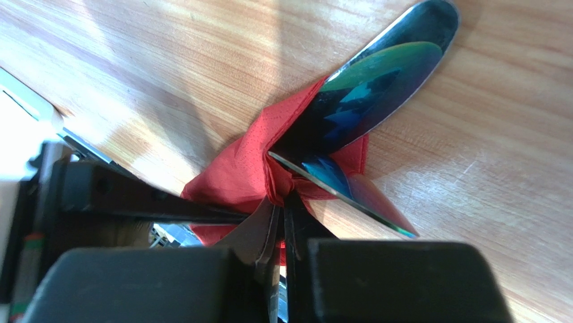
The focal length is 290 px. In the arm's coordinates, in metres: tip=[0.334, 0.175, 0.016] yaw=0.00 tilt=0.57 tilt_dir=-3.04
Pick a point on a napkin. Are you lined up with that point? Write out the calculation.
Napkin: pixel (236, 171)
Going straight down, the gripper lands at: (287, 186)
Gap right in the image ≈ -0.022 m
Gap up in the image ≈ 0.011 m
Image right, in the arm's axes = (cos(yaw), sin(yaw)) = (cos(0.00), sin(0.00)) = (1.000, 0.000)
Image up, in the arm's axes = (-sin(yaw), cos(yaw)) = (0.000, 1.000)
Move = gap right × image right + gap up × image up = -0.022 × (1.000, 0.000) + 0.011 × (0.000, 1.000) = (-0.022, 0.011) m
New position = tip + move = (0.334, 0.175) + (-0.022, 0.011) = (0.312, 0.186) m
Length of the move = √((-0.022)² + 0.011²) = 0.025 m
Lined up (within 0.02 m)? 0.025 ≥ 0.02, so no
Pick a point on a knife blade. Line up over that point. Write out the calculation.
Knife blade: pixel (349, 195)
Going straight down, the gripper lands at: (287, 186)
Gap right in the image ≈ 0.035 m
Gap up in the image ≈ 0.048 m (measured in the arm's xy plane; from this camera angle, the point appears below the landing spot)
Image right, in the arm's axes = (cos(yaw), sin(yaw)) = (cos(0.00), sin(0.00)) = (1.000, 0.000)
Image up, in the arm's axes = (-sin(yaw), cos(yaw)) = (0.000, 1.000)
Move = gap right × image right + gap up × image up = 0.035 × (1.000, 0.000) + 0.048 × (0.000, 1.000) = (0.035, 0.048) m
New position = tip + move = (0.334, 0.175) + (0.035, 0.048) = (0.369, 0.223) m
Length of the move = √(0.035² + 0.048²) = 0.059 m
Lined up before moving (within 0.02 m)? 0.059 ≥ 0.02, so no
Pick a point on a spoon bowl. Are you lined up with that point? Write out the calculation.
Spoon bowl: pixel (377, 87)
Going straight down, the gripper lands at: (287, 186)
Gap right in the image ≈ 0.031 m
Gap up in the image ≈ 0.082 m
Image right, in the arm's axes = (cos(yaw), sin(yaw)) = (cos(0.00), sin(0.00)) = (1.000, 0.000)
Image up, in the arm's axes = (-sin(yaw), cos(yaw)) = (0.000, 1.000)
Move = gap right × image right + gap up × image up = 0.031 × (1.000, 0.000) + 0.082 × (0.000, 1.000) = (0.031, 0.082) m
New position = tip + move = (0.334, 0.175) + (0.031, 0.082) = (0.365, 0.257) m
Length of the move = √(0.031² + 0.082²) = 0.088 m
Lined up (within 0.02 m)? 0.088 ≥ 0.02, so no
